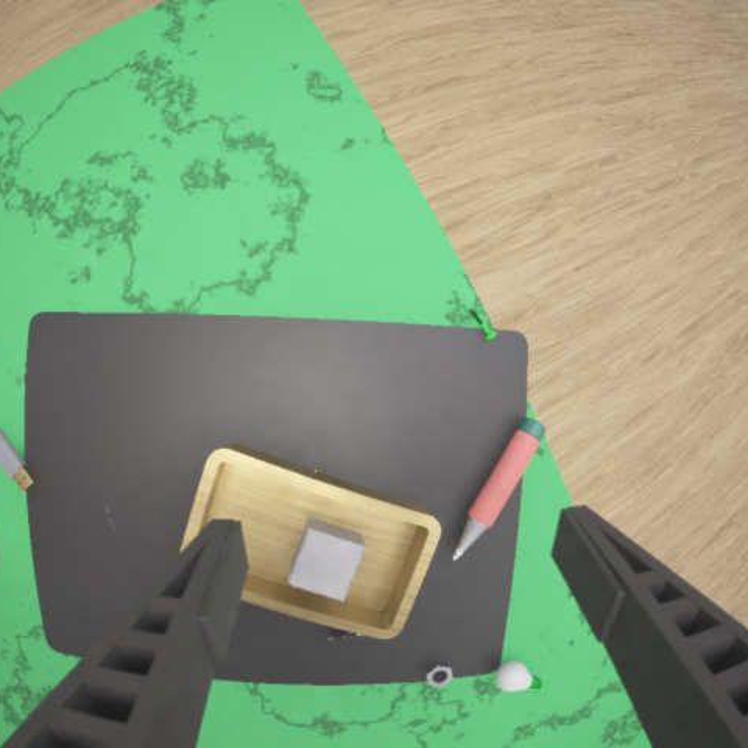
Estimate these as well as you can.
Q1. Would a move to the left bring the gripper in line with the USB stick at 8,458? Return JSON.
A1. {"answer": true}

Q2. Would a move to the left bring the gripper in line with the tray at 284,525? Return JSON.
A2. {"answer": true}

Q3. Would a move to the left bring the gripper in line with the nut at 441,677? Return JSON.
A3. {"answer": false}

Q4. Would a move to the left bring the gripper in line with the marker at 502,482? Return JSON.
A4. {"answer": false}

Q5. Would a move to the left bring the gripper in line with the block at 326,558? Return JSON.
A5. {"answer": true}

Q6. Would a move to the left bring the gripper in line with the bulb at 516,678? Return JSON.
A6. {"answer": false}

